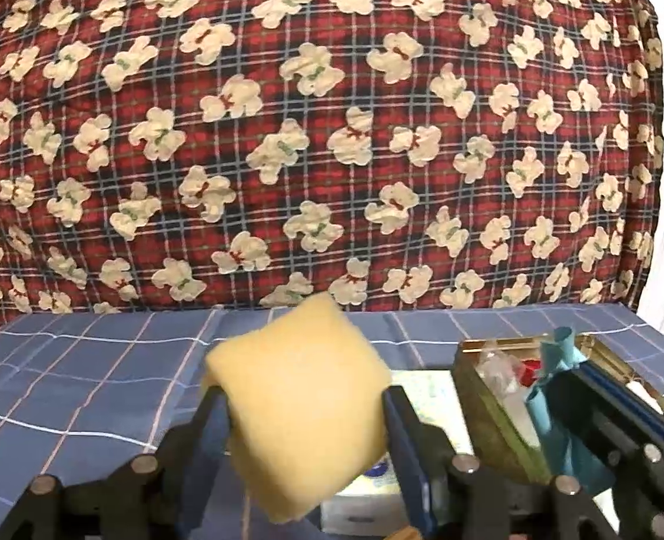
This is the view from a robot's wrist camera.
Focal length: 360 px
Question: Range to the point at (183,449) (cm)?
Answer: 7.6 cm

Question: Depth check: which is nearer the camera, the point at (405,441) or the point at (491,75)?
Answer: the point at (405,441)

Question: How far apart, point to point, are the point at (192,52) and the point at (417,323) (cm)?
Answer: 46.8 cm

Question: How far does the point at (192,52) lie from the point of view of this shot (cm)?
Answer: 36.8 cm

